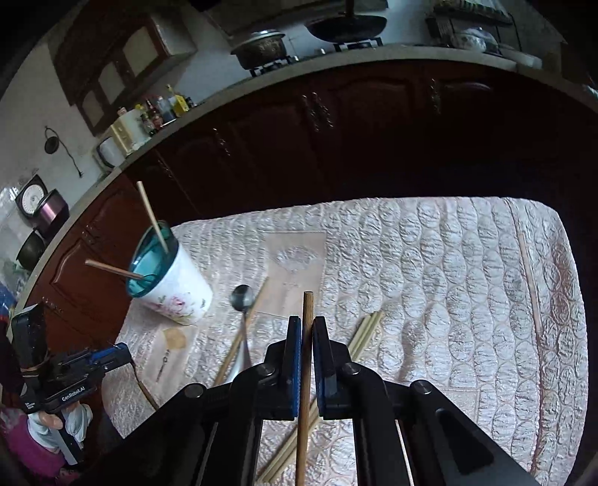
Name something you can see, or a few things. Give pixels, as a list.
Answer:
- brown chopstick (307, 359)

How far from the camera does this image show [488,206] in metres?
0.236

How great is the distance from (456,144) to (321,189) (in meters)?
0.599

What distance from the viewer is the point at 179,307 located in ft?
1.037

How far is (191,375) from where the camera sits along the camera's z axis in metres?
0.287

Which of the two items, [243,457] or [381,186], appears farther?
[381,186]

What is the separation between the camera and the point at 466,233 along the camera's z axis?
244 millimetres

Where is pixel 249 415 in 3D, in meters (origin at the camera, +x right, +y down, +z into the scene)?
(-0.014, 0.042, 0.054)

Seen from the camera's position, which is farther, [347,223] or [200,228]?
[200,228]

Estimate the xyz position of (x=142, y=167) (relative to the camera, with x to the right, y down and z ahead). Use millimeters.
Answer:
(-895, -556, 987)

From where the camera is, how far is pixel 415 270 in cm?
26.8

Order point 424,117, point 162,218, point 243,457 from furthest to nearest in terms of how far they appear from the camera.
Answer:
point 162,218, point 424,117, point 243,457

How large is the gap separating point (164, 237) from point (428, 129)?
85.4 centimetres

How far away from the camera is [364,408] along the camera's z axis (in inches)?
2.18

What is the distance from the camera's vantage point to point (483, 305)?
0.684 feet

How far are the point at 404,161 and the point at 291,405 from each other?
90.9 centimetres

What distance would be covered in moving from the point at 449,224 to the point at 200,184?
44.41 inches

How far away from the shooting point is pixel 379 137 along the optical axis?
0.708 m
